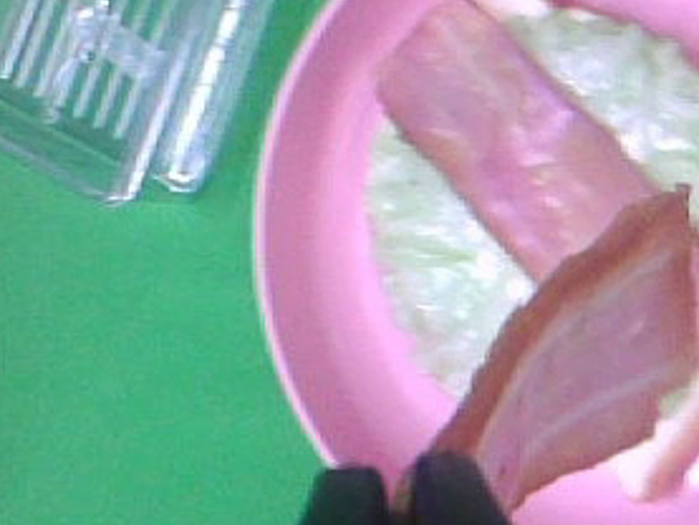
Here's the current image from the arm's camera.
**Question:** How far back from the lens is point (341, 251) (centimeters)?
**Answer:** 40.0 centimeters

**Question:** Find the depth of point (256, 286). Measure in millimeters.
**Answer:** 433 millimeters

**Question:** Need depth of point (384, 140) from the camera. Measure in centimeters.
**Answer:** 37.8 centimeters

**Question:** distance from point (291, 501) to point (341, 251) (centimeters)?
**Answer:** 8.6 centimeters

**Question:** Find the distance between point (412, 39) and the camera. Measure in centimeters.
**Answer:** 37.3 centimeters

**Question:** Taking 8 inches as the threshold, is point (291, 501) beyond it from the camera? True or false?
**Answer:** true

